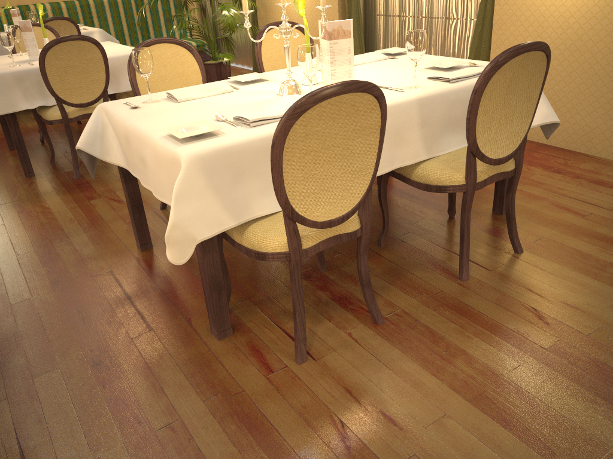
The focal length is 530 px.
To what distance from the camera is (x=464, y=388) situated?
171cm

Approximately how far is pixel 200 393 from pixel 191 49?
199cm

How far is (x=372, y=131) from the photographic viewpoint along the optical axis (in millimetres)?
1693

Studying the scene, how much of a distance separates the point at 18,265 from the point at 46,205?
2.62ft

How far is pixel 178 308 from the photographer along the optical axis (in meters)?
2.24

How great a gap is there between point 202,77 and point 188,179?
61.7 inches

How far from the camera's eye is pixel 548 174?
3.26 m

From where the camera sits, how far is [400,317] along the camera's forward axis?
81.5 inches

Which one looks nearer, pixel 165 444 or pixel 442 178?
pixel 165 444

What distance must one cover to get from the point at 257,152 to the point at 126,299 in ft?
3.27

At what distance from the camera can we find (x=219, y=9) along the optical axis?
19.2ft

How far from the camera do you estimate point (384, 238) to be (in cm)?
256

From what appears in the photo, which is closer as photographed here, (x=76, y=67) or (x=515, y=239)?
(x=515, y=239)

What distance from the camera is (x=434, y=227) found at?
2731 millimetres

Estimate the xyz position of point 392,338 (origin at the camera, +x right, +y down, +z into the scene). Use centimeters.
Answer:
(32, 40, 196)

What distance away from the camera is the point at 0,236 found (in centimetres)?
300

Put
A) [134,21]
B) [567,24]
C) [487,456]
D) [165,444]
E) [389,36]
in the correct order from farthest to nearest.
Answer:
[134,21] → [389,36] → [567,24] → [165,444] → [487,456]

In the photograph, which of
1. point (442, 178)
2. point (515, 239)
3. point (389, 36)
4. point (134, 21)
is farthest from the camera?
point (134, 21)

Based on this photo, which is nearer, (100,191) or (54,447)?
(54,447)

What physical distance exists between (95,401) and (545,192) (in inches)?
99.7

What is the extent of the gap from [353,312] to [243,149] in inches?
31.6

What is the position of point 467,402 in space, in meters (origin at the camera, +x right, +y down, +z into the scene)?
(0.50, 0.54, 1.66)

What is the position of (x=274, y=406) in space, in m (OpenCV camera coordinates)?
(-0.10, 0.57, 1.70)
